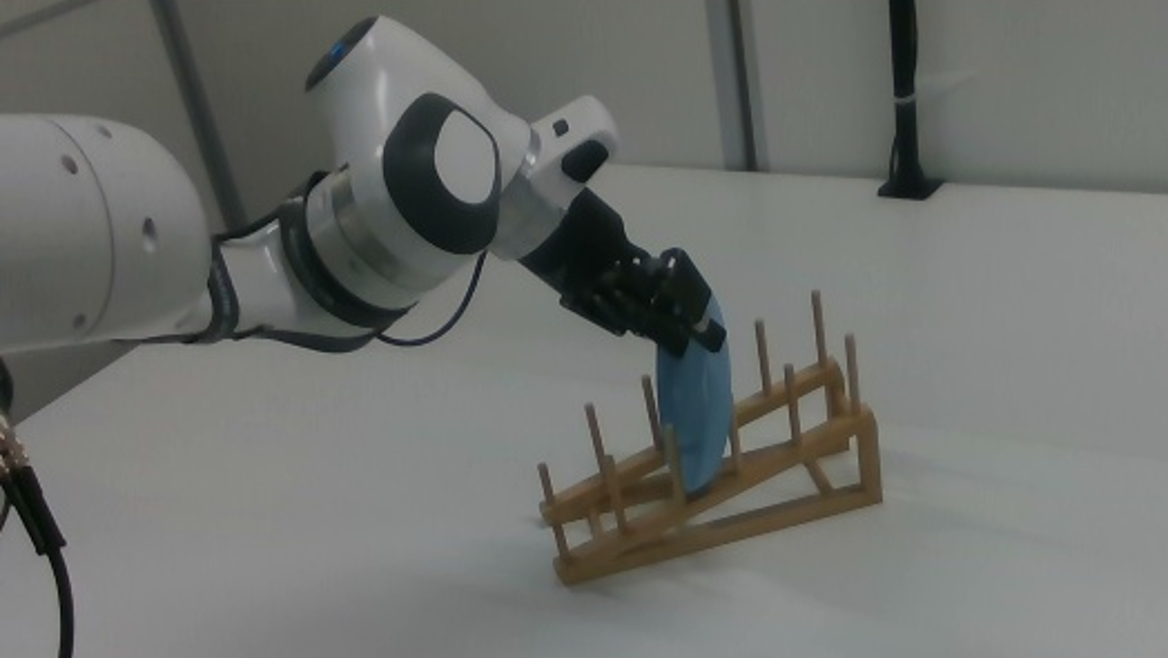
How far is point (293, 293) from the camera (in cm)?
87.0
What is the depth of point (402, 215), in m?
0.821
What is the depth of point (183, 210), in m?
0.664
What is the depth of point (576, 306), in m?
1.079
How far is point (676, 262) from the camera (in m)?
0.988
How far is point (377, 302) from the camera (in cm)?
87.5
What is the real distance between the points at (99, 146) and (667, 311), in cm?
47.0
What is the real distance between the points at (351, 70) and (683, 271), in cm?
27.2
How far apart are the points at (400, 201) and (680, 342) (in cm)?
33.3
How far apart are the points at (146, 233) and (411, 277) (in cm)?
22.9
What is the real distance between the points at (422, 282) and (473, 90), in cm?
14.3
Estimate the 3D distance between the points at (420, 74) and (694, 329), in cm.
28.8
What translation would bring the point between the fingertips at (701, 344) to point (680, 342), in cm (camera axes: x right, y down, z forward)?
-1.6, -0.3, 1.3
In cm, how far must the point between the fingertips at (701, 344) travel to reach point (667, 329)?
3.0
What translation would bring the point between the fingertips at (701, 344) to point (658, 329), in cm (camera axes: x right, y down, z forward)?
-3.4, -1.2, -0.3
